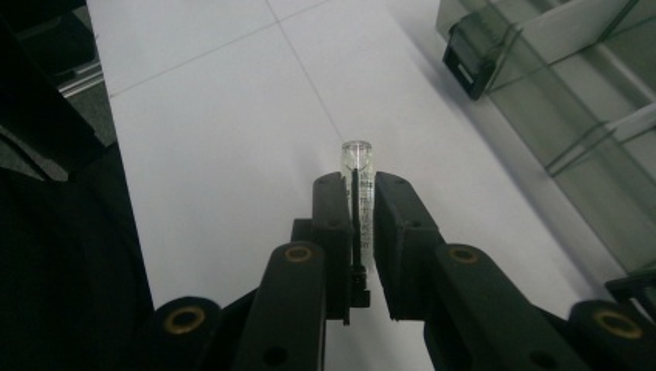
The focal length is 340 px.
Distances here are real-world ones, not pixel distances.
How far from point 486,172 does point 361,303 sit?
9.5 cm

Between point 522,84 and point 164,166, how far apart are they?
0.169 meters

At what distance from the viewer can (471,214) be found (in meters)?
0.145

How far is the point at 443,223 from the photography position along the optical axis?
14.6 centimetres

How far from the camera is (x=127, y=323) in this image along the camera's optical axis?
0.201 m

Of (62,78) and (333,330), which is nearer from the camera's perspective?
(333,330)

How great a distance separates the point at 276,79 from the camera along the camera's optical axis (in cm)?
18.3

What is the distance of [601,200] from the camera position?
122 mm

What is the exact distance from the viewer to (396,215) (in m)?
0.080

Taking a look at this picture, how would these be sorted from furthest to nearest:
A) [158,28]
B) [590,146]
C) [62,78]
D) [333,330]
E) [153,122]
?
[62,78] → [158,28] → [153,122] → [333,330] → [590,146]

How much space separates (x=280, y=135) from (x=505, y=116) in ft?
0.352

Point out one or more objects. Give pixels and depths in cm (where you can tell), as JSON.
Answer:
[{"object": "clear box", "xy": [588, 116]}, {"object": "small metal pin", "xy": [358, 186], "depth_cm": 9.4}]

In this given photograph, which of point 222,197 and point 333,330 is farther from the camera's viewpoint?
point 222,197

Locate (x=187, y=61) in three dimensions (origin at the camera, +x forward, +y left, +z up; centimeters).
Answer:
(19.5, 8.1, 7.3)

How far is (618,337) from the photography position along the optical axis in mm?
50

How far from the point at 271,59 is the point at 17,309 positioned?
186 mm

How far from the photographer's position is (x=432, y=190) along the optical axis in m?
0.151

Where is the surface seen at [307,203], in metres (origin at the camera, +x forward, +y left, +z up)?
(0.156, 0.009, -0.008)
